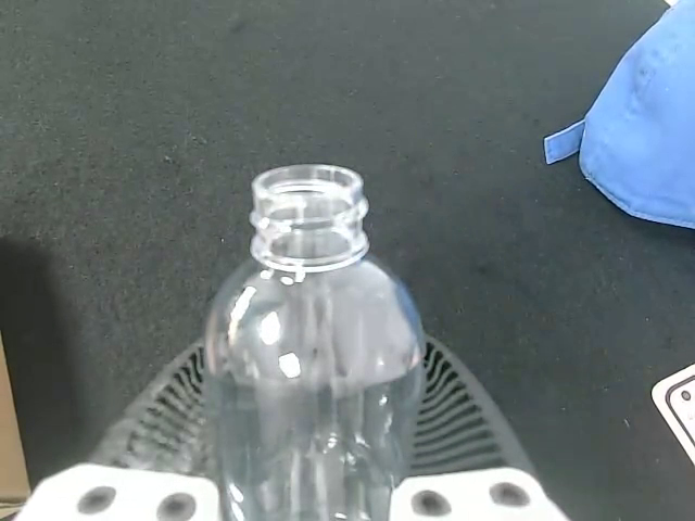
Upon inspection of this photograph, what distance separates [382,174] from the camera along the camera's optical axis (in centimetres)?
29.2

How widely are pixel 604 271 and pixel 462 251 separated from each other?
0.08m

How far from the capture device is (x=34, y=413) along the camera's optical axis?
0.773 feet

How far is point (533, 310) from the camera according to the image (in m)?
0.26

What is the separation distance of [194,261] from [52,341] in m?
0.08

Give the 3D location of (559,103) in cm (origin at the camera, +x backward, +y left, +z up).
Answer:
(-32.2, -13.3, 10.3)

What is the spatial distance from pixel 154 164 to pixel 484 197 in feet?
0.64

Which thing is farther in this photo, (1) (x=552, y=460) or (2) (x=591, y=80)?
(2) (x=591, y=80)

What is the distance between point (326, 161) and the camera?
29.5 centimetres

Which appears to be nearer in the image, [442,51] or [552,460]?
[552,460]

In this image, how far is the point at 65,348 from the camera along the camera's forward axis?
0.813ft

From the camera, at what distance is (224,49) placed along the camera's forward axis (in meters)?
0.33

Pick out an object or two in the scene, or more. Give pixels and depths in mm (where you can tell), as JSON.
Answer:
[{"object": "clear plastic bottle", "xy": [315, 359]}, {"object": "black counter", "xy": [130, 98], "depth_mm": 307}]

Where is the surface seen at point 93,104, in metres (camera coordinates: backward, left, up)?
(-0.305, 0.162, 0.097)

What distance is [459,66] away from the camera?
1.067ft

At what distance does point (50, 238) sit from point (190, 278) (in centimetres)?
8.3

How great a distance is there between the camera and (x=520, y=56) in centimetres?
33.8
